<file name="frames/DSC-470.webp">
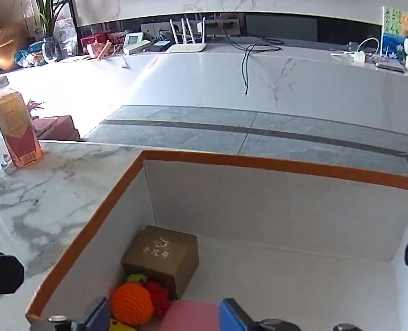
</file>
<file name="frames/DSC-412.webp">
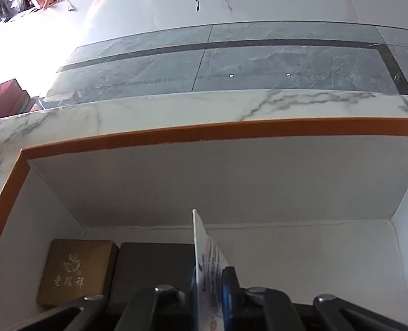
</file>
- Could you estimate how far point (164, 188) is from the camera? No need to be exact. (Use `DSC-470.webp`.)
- Roughly 37 cm from the viewpoint.
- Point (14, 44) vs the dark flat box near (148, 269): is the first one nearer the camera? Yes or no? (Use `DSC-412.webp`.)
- no
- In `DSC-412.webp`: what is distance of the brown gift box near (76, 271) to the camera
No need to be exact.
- Close to 22 cm.
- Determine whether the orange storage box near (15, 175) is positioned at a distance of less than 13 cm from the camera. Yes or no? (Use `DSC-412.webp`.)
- no
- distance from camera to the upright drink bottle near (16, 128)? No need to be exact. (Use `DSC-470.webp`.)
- Estimated at 57 cm.
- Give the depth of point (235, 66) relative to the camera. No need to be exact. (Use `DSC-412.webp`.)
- I'd estimate 119 cm.
